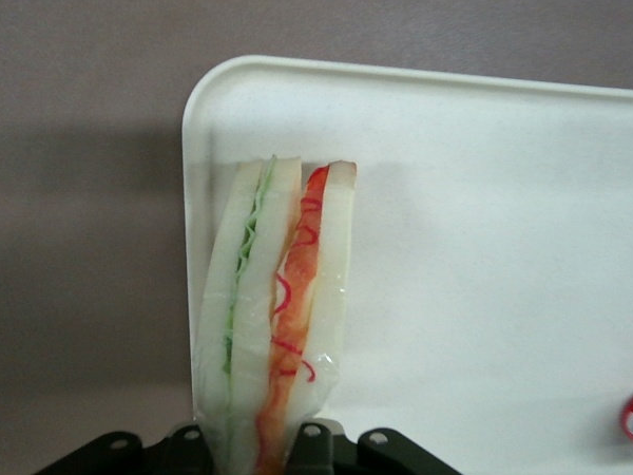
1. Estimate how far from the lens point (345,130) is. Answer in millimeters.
Maybe 200 mm.
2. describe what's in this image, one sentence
A wrapped sandwich, or a replica of one, with green and red fillings sits on a white tray on a brownish-grey surface, with black gripper fingers at the bottom edge and a bit of a red object at the right.
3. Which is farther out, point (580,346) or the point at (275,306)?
Point (580,346) is further.
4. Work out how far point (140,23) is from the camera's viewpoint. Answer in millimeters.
It's about 184 mm away.
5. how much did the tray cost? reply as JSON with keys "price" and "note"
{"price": null, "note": "can't tell the tray's price from the photo"}
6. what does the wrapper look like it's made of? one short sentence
It looks like thin, clear plastic film.
